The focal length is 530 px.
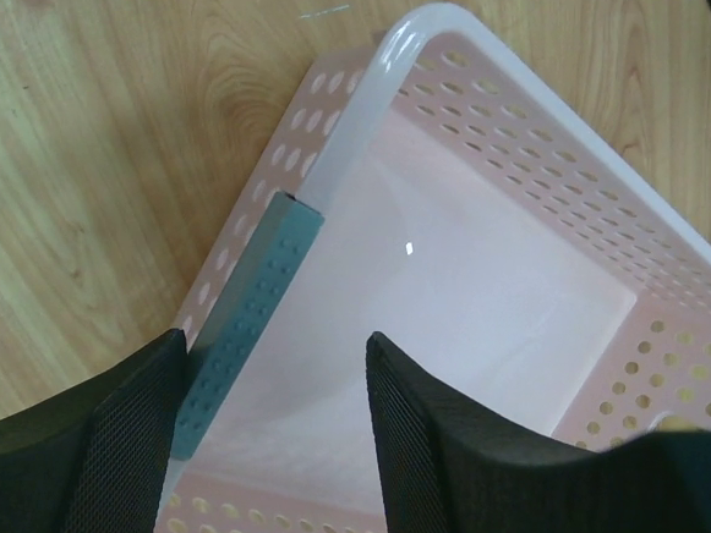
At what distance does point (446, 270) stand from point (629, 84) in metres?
0.14

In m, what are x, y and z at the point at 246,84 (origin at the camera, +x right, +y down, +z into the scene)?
(-0.042, -0.070, 0.200)

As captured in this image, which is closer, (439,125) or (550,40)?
(439,125)

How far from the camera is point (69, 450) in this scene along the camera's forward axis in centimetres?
6.9

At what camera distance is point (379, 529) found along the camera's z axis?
0.31 metres

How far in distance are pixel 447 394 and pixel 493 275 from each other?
0.21m

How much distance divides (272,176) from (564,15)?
0.18 metres

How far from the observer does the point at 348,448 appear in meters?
0.29

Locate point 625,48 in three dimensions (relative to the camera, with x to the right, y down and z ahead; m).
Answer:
(0.138, -0.113, 0.289)

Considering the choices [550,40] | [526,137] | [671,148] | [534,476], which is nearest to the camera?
[534,476]

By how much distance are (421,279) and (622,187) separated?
0.345 ft

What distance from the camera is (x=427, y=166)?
0.829 ft

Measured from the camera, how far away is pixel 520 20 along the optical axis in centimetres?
25.2

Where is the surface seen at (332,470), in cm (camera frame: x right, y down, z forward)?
(-1.3, 11.1, 28.6)

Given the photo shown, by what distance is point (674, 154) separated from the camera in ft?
1.10

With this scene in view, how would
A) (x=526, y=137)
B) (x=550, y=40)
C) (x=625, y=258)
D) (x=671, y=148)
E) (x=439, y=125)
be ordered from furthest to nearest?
(x=671, y=148)
(x=625, y=258)
(x=550, y=40)
(x=439, y=125)
(x=526, y=137)

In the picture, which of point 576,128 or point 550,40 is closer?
point 576,128

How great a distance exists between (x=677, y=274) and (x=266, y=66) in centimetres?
21.6

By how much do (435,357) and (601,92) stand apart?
0.540 feet

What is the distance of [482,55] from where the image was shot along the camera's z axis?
148mm

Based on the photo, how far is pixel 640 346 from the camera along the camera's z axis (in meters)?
0.35

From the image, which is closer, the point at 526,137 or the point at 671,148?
the point at 526,137

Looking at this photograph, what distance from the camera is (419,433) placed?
8.4 cm
